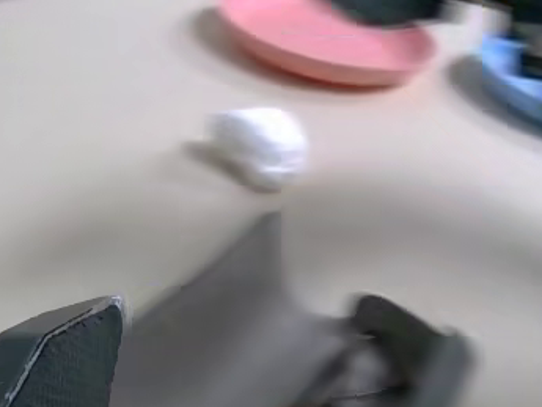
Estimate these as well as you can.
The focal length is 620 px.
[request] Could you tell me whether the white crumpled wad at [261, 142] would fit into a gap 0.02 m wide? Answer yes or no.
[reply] No
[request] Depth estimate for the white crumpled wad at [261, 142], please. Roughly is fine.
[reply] 34 cm
